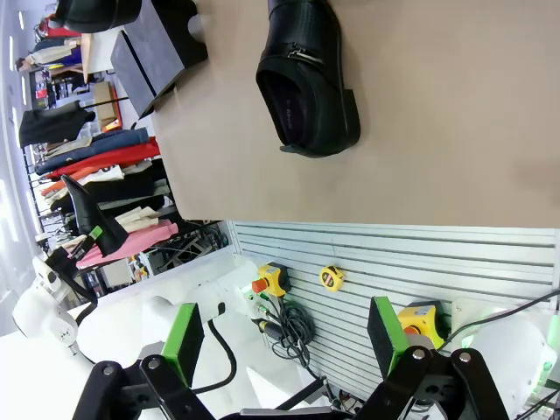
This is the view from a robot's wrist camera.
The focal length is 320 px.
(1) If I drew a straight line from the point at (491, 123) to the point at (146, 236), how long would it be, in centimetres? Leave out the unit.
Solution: 193.3
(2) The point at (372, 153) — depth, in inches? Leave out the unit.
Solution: 15.3
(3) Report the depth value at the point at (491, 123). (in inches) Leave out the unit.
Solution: 10.0
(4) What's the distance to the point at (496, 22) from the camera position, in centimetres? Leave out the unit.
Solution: 20.7
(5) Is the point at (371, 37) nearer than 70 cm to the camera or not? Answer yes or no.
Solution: Yes
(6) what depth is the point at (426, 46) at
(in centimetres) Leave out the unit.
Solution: 27.7
